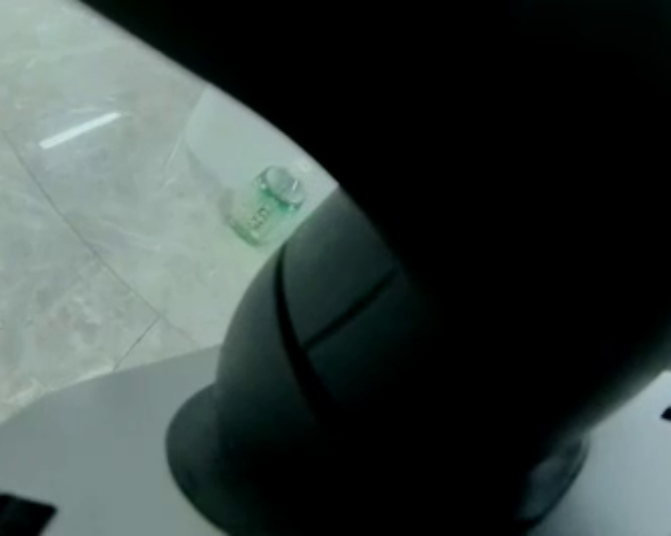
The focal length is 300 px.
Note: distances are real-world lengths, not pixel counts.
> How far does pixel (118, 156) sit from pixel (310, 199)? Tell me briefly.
~37.1 cm
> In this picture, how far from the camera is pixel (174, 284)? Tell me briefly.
Estimated at 48.3 cm.
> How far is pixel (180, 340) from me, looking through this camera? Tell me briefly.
About 45.6 cm from the camera.
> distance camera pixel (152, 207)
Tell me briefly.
Approximately 50.2 cm.
